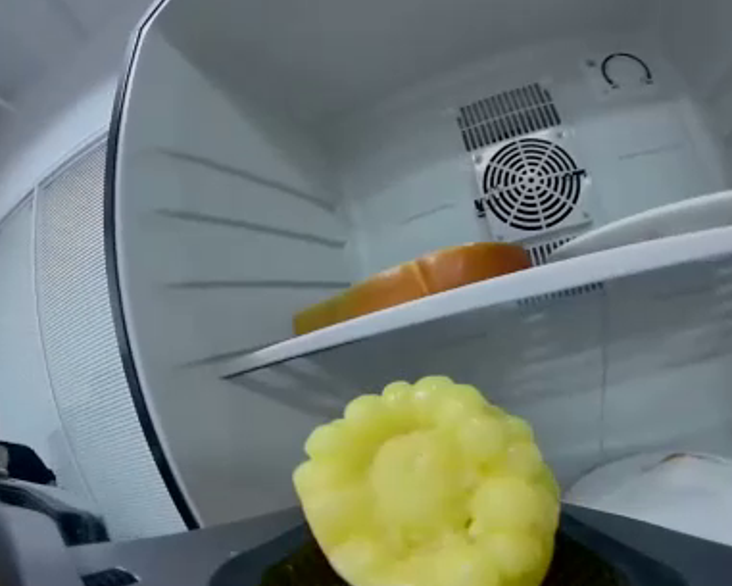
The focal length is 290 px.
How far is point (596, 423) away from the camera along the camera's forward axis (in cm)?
17.5

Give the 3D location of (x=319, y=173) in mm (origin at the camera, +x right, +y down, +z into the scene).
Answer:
(-46, -112, 285)

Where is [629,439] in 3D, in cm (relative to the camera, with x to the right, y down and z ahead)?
(21.6, 11.4, 15.5)

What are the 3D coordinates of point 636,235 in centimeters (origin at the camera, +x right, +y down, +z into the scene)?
(9.8, -2.8, 8.1)

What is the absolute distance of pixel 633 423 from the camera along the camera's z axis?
0.156 m

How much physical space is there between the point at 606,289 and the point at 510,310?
0.083 m

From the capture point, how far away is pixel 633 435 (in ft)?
0.506

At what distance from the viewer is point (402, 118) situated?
0.274m

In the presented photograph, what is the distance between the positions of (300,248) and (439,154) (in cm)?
14.8

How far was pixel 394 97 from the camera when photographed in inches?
10.39

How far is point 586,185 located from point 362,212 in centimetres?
20.5

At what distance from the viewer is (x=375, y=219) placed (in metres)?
0.292

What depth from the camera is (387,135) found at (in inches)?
11.26

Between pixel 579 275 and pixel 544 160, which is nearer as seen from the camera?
pixel 579 275

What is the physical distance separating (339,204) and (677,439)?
14.96 inches

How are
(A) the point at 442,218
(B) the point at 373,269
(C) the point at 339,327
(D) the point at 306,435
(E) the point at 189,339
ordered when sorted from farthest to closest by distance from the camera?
(B) the point at 373,269 > (A) the point at 442,218 > (D) the point at 306,435 > (E) the point at 189,339 > (C) the point at 339,327

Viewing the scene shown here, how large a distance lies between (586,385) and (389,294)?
0.627 feet

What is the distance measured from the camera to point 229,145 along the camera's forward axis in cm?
20.2

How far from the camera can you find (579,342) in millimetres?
192

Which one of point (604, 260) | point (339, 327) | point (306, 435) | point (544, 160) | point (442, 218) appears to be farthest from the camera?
point (442, 218)

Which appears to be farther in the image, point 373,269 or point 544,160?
point 373,269

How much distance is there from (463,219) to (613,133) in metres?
0.149

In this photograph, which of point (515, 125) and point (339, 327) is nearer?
point (339, 327)
